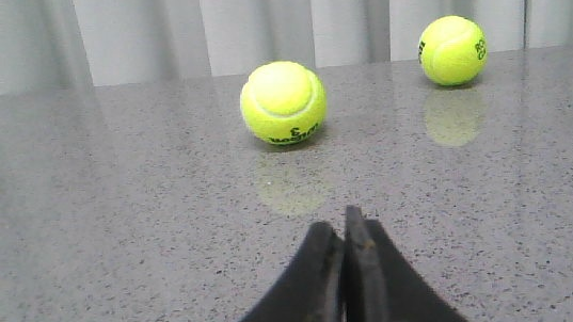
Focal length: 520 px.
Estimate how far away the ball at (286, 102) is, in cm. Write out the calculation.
Actual size ≈ 6.8 cm
Opposite edges: (240, 102), (325, 102)
Size in the image = 325 − 240 = 85 px
Distance from the camera = focal length × actual size ÷ size in the image = 520 × 6.8 ÷ 85 = 41.6 cm
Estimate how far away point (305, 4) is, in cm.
64.1
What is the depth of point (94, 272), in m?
0.297
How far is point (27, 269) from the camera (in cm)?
30.9
